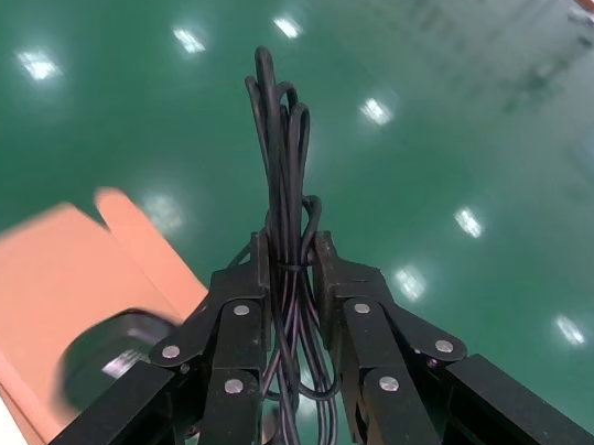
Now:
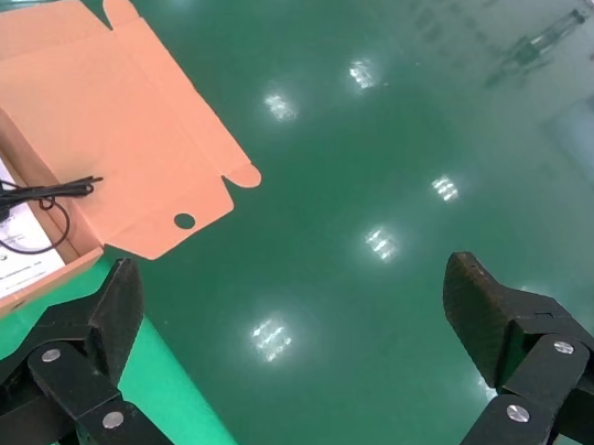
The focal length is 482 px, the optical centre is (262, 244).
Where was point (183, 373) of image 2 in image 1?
out of view
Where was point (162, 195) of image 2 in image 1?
hidden
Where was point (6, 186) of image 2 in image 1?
hidden
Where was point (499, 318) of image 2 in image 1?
on the gripper
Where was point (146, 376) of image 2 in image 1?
out of view
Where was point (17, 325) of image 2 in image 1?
out of view
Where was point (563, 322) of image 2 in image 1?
on the gripper
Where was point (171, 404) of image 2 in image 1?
out of view
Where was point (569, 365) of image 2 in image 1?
on the gripper
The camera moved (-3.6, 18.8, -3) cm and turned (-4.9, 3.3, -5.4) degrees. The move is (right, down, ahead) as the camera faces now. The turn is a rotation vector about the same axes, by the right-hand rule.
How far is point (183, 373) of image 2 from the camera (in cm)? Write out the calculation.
Match in image 1: out of view, so can't triangulate
Estimated depth ≈ 51.0 cm
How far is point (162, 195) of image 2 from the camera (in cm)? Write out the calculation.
Match in image 1: hidden, so can't triangulate
Estimated depth ≈ 56.3 cm
